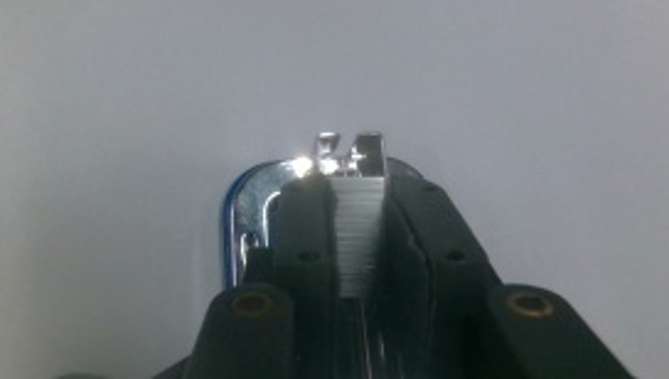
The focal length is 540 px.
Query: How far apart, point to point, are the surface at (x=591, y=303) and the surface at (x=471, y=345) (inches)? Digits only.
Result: 3.8
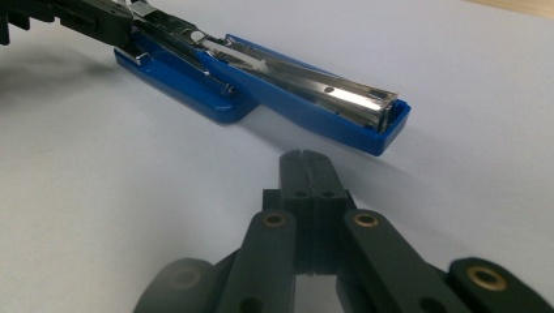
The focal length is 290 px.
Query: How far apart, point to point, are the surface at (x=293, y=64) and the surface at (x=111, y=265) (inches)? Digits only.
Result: 4.7
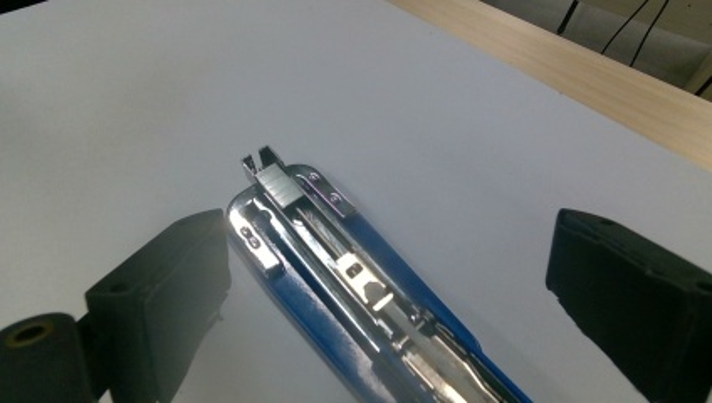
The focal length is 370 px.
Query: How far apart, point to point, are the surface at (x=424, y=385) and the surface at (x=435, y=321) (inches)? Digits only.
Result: 0.8
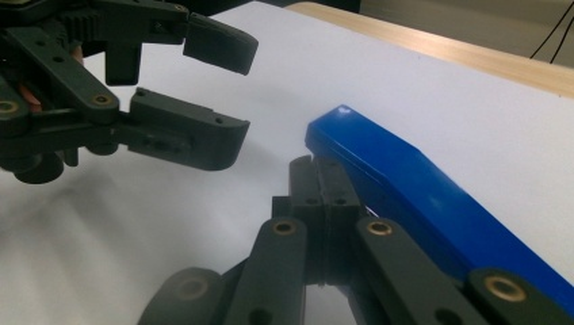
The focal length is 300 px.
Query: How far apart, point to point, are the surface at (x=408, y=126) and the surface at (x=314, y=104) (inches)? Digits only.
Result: 2.9
